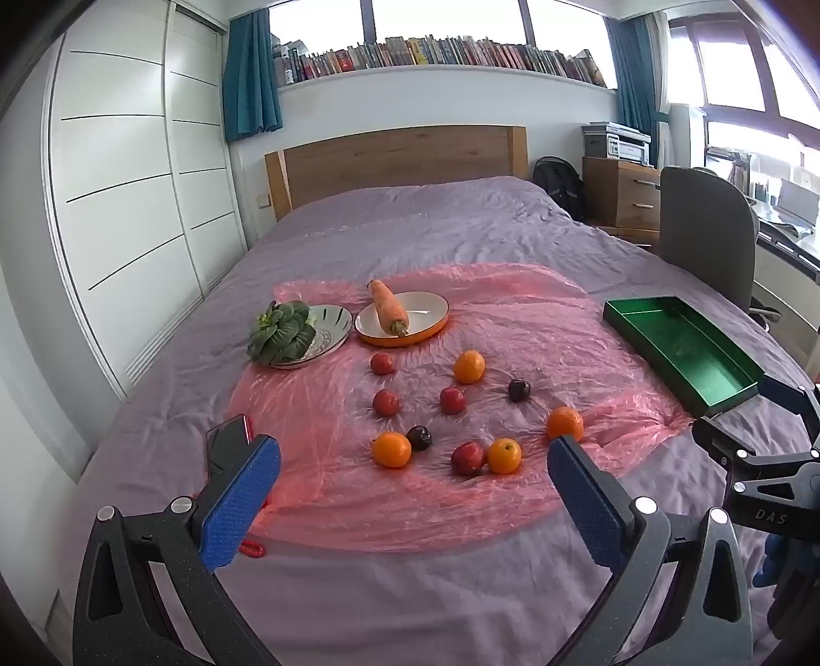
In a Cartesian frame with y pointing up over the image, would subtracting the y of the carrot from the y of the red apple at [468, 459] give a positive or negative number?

negative

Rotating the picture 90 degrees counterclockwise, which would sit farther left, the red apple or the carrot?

the carrot

